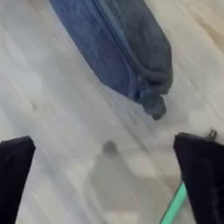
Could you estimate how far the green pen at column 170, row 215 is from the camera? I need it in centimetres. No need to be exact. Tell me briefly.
Close to 35 cm.
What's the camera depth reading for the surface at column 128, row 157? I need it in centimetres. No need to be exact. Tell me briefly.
Approximately 36 cm.
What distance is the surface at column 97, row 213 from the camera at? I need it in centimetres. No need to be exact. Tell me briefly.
Depth: 37 cm.
